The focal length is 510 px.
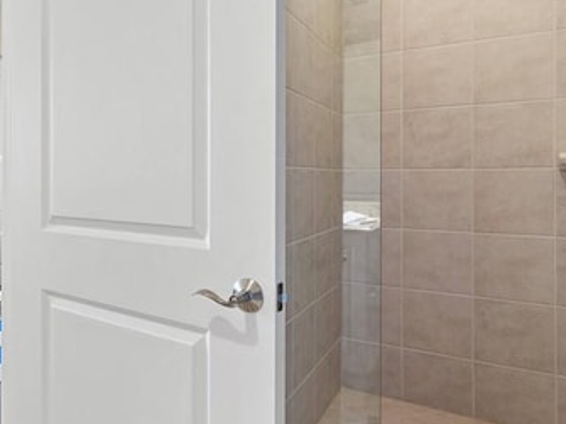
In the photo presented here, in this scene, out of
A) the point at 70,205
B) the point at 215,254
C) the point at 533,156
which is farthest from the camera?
the point at 533,156

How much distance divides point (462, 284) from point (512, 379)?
0.44 m

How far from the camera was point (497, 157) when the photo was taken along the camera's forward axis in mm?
2446

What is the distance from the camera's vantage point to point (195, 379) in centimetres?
106

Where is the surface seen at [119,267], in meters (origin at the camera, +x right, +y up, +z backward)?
(-0.39, -0.13, -1.14)

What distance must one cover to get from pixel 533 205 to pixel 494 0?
90 centimetres

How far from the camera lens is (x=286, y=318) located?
106 centimetres

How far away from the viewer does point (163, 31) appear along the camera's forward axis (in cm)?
106

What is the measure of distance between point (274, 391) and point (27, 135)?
93cm

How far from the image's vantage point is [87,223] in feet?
3.97

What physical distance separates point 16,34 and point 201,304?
3.09ft

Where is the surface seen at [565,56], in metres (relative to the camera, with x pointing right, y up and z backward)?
(1.11, 0.64, -2.32)

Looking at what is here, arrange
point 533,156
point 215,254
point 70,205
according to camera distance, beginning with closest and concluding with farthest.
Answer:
point 215,254 → point 70,205 → point 533,156

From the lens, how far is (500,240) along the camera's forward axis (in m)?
2.46

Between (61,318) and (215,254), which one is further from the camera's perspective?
(61,318)

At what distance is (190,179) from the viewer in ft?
3.44

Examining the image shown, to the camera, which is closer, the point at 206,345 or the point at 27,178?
the point at 206,345

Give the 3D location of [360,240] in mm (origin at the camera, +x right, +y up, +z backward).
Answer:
(186, -73, -1367)

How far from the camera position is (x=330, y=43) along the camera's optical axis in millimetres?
1238

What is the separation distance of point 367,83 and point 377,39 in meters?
0.11

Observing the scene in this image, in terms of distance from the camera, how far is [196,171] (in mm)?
1044

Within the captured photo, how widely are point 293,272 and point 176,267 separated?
0.83 ft
